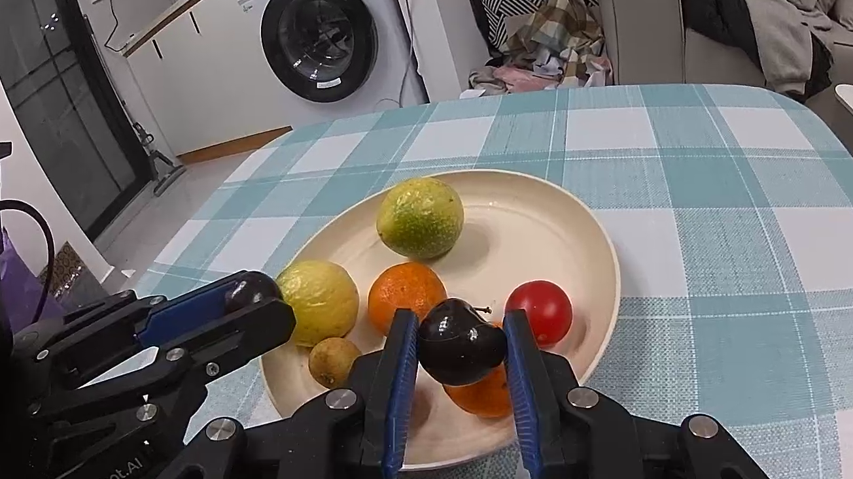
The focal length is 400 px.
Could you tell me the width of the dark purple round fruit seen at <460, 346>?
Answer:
25mm
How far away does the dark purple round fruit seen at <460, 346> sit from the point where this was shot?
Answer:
112mm
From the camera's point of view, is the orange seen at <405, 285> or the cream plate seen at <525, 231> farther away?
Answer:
the cream plate
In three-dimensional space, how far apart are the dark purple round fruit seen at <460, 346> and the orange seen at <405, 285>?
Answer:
82mm
